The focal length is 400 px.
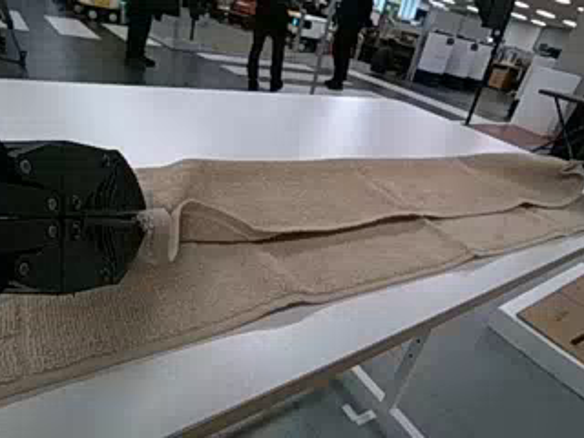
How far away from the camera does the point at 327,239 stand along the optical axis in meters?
0.337

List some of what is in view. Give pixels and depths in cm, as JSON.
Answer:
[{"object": "towel", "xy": [302, 196], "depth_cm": 39.3}]

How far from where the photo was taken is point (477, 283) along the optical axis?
0.338 metres

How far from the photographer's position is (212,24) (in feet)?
22.037

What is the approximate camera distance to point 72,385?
0.181 m

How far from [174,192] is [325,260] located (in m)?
0.139

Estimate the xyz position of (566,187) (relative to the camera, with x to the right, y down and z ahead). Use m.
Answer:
(0.398, -0.046, 0.583)

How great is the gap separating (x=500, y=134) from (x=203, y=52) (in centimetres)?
448.5

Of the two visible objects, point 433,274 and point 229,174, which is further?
point 229,174

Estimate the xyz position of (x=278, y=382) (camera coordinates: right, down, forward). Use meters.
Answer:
(-0.008, 0.087, 0.211)

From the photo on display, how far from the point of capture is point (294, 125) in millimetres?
640

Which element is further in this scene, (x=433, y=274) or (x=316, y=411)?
(x=316, y=411)

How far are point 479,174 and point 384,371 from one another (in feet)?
2.647

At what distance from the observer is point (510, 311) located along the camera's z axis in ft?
5.083

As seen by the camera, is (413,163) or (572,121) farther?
(572,121)

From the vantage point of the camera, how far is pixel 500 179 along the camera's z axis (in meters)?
0.572

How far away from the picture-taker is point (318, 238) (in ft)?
1.110

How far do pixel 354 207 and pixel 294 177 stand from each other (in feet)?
0.244
